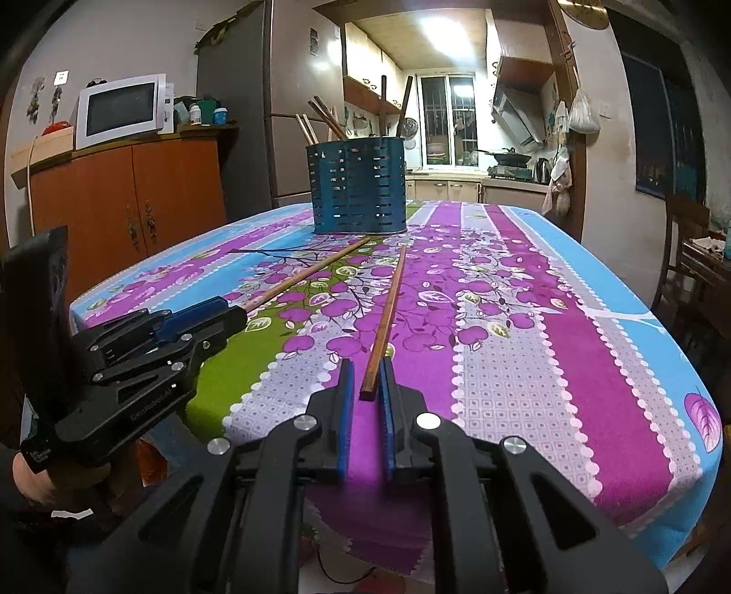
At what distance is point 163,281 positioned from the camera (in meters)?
0.293

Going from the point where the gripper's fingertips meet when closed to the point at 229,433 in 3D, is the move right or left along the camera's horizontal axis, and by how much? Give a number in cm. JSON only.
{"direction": "left", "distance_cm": 6.2}

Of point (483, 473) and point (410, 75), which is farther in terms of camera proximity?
point (410, 75)

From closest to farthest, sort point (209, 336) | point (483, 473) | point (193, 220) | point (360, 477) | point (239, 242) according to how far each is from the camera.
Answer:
1. point (483, 473)
2. point (360, 477)
3. point (209, 336)
4. point (239, 242)
5. point (193, 220)

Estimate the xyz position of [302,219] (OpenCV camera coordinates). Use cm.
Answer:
(-13.7, -17.6, 56.9)

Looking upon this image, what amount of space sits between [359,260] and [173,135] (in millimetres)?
1023

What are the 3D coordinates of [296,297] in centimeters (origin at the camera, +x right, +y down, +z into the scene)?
(-5.7, -0.4, 22.0)

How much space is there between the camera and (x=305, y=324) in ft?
0.596

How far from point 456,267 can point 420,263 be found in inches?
1.41

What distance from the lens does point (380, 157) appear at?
1.111 feet

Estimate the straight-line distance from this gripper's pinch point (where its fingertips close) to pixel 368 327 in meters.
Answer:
0.050

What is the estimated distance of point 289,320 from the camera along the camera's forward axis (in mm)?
187

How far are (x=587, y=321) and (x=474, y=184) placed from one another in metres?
3.133

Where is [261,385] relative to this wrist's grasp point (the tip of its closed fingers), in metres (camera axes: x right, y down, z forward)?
(-0.054, 0.005, 0.000)

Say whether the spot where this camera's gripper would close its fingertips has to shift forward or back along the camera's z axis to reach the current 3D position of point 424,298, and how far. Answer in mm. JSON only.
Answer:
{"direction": "forward", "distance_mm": 76}

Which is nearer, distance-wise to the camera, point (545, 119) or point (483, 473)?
point (483, 473)

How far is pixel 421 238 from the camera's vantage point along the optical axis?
36.5 centimetres

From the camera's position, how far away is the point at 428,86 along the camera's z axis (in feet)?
9.297

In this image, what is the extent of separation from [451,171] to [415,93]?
120.1 centimetres

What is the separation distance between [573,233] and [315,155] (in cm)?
148.7

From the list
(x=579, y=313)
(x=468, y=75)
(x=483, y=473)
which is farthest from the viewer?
(x=468, y=75)

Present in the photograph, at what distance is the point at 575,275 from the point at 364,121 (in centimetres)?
330.3

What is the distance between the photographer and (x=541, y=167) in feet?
5.030

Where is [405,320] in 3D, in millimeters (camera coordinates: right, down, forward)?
(25, 12, 178)

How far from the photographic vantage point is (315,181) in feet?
1.278

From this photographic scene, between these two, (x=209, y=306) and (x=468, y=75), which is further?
(x=468, y=75)

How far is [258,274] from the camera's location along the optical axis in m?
0.276
